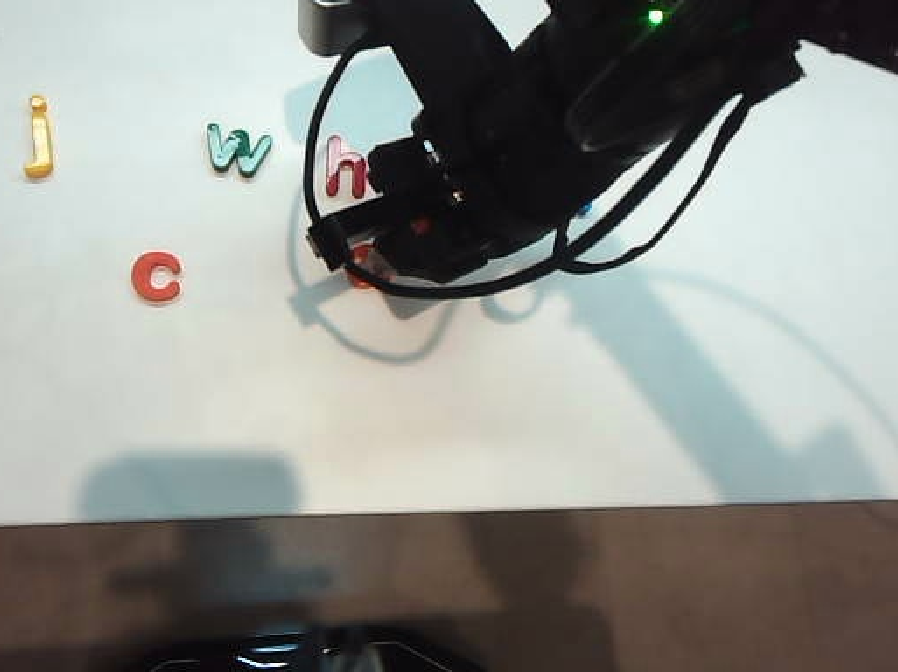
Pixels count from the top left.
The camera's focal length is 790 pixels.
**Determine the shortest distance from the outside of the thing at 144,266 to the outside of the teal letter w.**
4.9 cm

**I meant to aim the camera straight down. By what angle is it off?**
18 degrees

